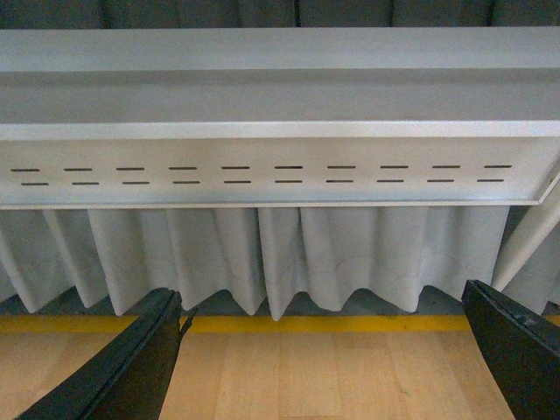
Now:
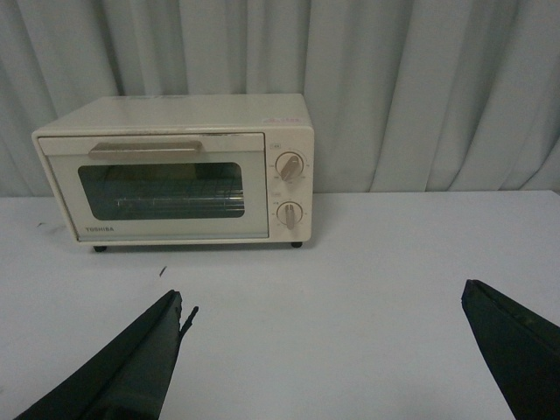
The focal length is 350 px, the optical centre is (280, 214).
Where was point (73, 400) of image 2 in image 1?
on the gripper
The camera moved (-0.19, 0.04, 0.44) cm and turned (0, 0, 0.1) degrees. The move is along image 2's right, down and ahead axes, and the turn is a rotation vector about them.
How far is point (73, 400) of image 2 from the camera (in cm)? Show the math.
Same point in image 1: it moves with the camera, so can't triangulate
Depth by eye ≈ 6.3 cm
